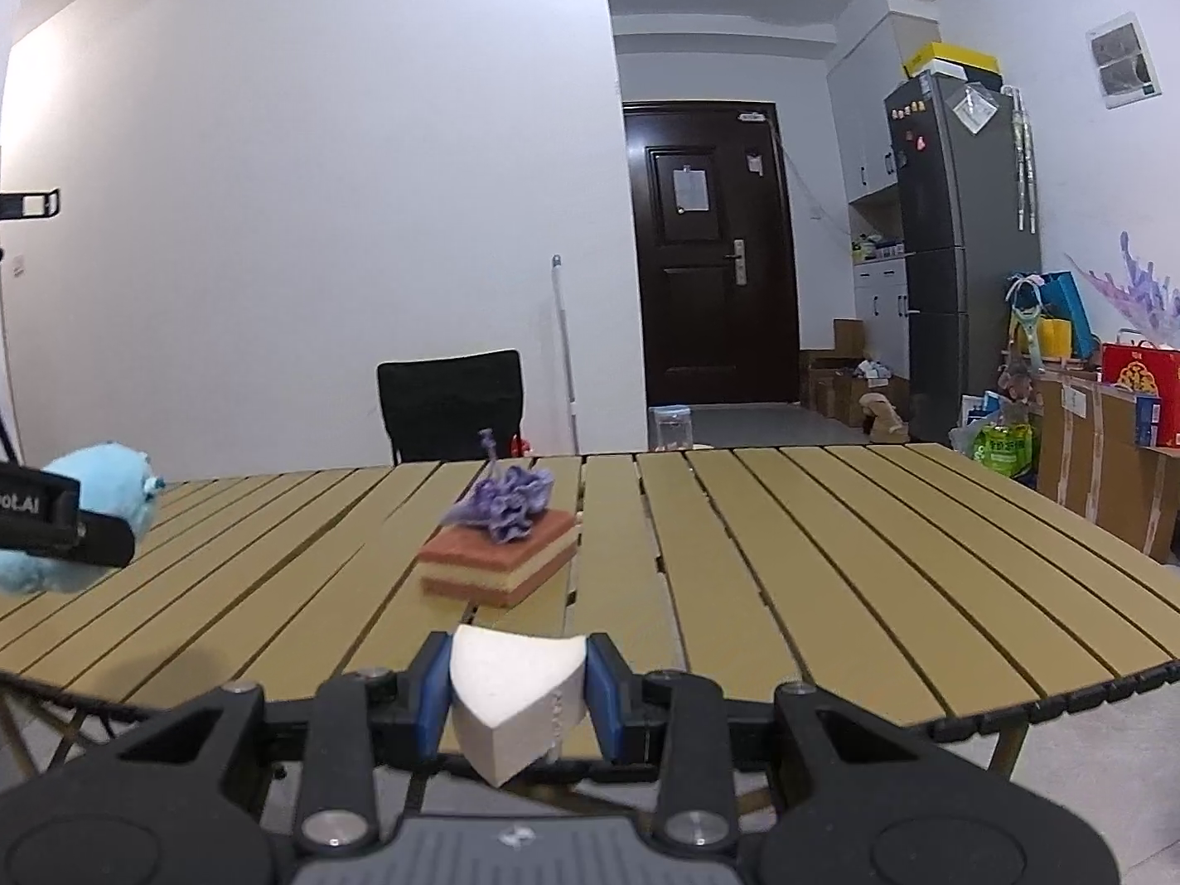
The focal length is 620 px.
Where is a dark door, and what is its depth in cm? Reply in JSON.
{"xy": [717, 253], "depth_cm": 381.3}
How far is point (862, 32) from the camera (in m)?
2.520
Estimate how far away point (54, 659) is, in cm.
32.7
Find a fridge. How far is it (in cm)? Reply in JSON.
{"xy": [957, 253], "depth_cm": 200.9}
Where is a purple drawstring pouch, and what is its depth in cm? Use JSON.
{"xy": [505, 505], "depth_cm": 38.1}
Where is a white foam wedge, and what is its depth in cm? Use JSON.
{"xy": [514, 696], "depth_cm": 12.3}
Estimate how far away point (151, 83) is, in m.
1.728
